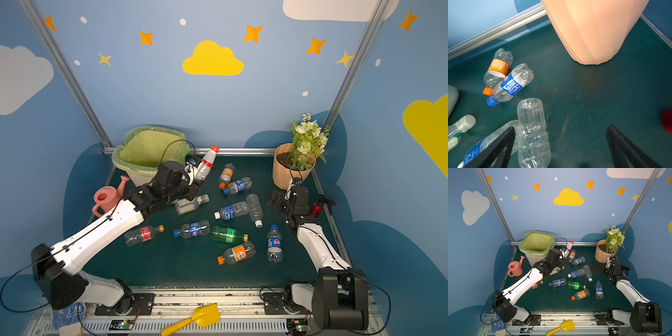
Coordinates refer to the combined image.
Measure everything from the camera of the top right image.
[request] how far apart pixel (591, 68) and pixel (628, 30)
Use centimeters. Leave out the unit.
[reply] 11.2
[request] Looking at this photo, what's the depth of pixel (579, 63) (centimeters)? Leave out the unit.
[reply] 28.3
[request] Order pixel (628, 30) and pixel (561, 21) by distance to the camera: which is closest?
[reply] pixel (561, 21)
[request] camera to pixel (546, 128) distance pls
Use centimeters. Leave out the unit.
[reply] 24.4
